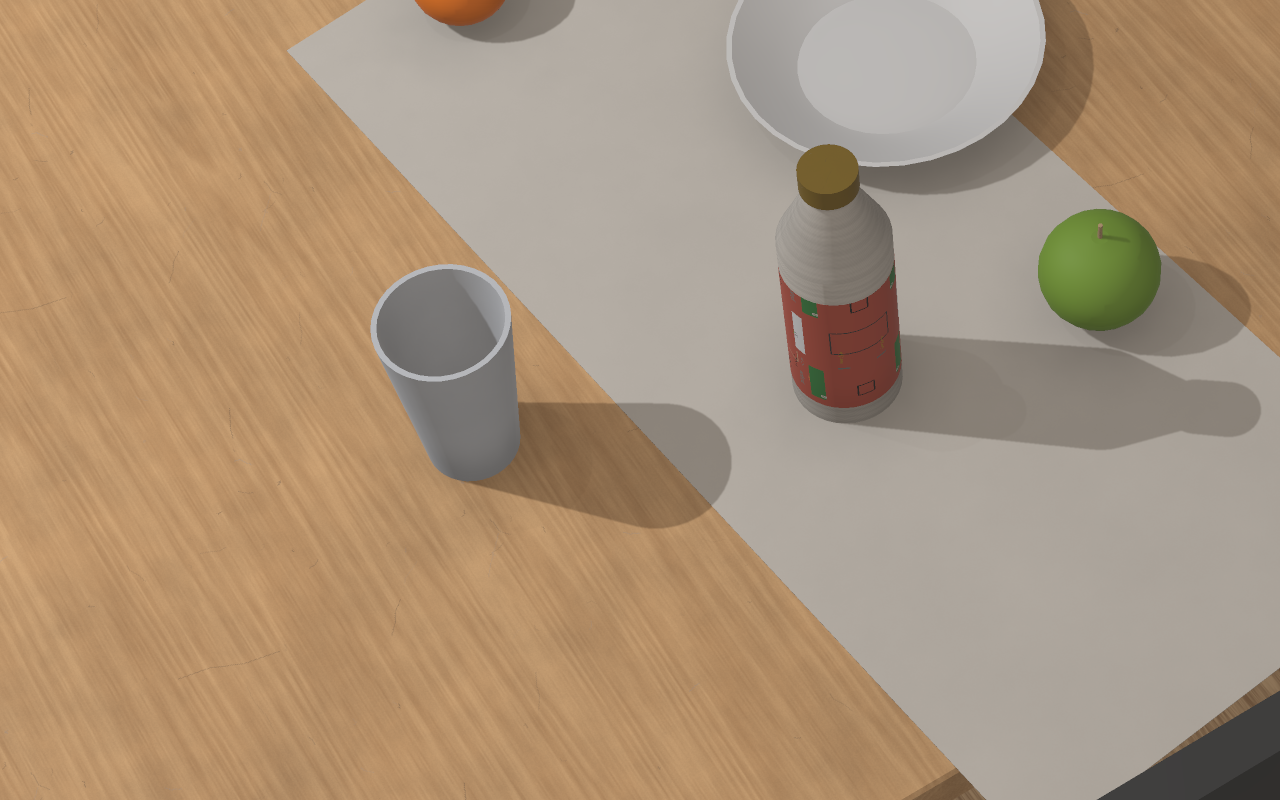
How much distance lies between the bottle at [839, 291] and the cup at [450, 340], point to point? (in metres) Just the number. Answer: 0.22
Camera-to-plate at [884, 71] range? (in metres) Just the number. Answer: 1.82
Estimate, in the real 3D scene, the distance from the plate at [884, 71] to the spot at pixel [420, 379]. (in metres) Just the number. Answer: 0.37
